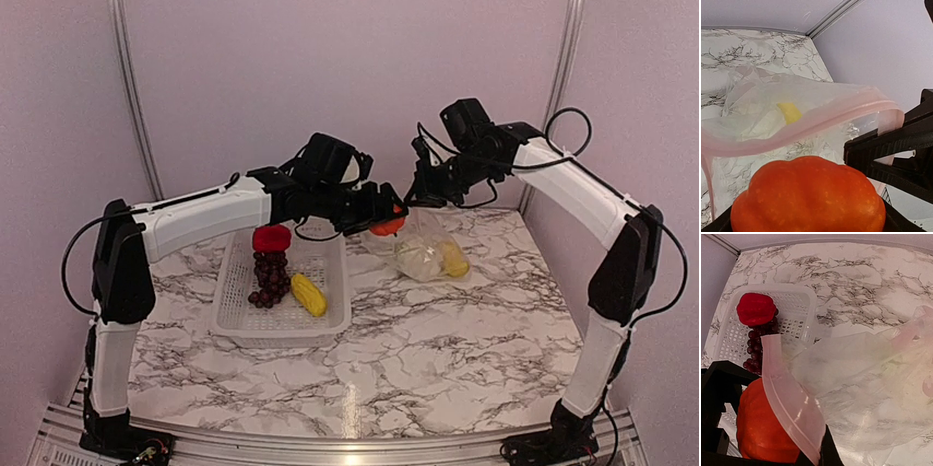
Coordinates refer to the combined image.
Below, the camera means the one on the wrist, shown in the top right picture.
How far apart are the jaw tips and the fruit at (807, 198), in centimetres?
roughly 3.8 cm
